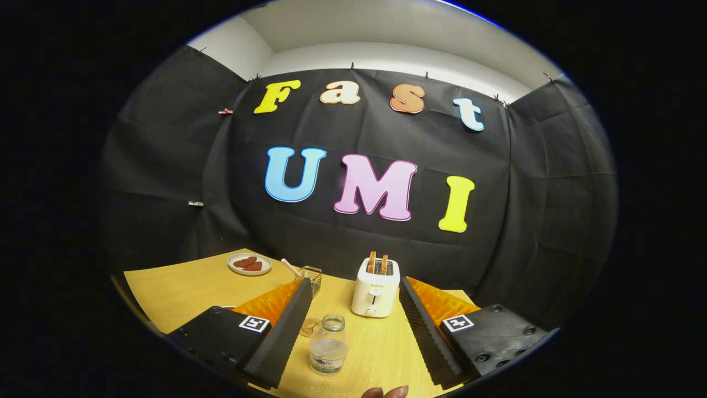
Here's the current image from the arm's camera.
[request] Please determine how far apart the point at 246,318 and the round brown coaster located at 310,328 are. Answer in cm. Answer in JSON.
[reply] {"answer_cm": 37.8}
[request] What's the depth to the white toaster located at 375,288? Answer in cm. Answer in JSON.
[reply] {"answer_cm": 43.7}
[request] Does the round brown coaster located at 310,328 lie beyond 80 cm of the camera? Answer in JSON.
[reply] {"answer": false}
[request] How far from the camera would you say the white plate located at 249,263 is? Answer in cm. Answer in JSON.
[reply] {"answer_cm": 64.9}
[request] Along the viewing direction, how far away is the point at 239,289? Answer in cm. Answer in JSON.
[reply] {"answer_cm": 46.0}
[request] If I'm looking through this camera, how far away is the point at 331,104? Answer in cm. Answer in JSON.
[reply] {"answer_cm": 82.1}
